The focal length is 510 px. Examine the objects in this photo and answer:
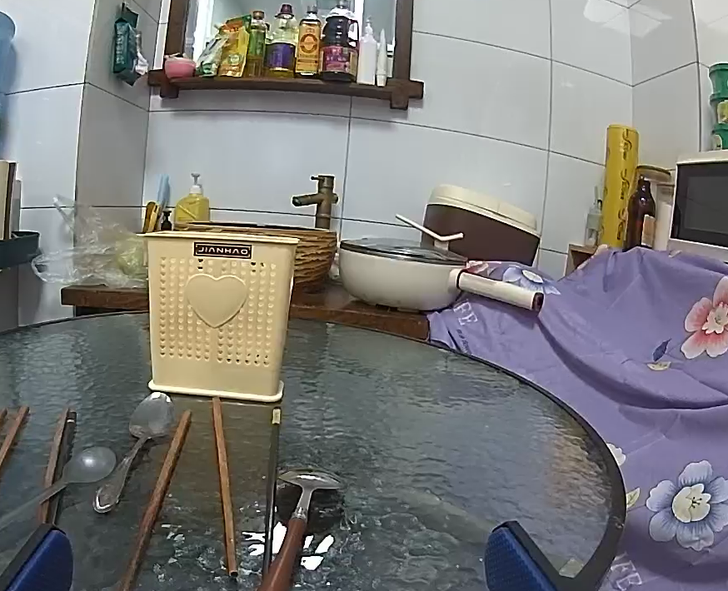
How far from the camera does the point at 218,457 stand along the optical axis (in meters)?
0.35

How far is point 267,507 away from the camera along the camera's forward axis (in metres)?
0.30

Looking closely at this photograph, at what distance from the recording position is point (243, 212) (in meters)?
1.45

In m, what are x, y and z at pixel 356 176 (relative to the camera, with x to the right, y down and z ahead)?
(-0.013, -0.342, 1.453)

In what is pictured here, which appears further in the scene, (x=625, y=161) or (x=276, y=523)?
(x=625, y=161)

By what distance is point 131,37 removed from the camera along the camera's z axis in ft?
3.61

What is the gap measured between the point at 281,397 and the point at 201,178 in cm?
111.3

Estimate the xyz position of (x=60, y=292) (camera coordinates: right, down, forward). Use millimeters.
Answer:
(-661, -26, 990)

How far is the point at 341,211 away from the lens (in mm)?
1465

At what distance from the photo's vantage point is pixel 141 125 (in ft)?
4.42

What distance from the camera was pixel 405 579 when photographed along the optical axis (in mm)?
249

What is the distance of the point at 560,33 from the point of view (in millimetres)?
1402

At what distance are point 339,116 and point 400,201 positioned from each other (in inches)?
11.92

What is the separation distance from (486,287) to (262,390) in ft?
2.11

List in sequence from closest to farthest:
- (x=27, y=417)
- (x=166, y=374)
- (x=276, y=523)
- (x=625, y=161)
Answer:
1. (x=276, y=523)
2. (x=27, y=417)
3. (x=166, y=374)
4. (x=625, y=161)

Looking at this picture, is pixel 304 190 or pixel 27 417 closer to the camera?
pixel 27 417

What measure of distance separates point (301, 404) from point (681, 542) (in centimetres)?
54.9
